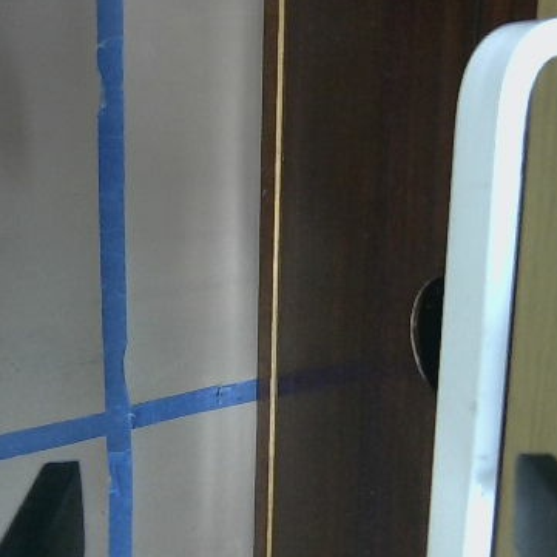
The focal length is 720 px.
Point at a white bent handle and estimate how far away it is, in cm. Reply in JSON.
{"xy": [506, 60], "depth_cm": 14.1}
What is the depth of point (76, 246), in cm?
26.8
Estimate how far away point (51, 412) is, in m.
0.273
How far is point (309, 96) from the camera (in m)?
0.267
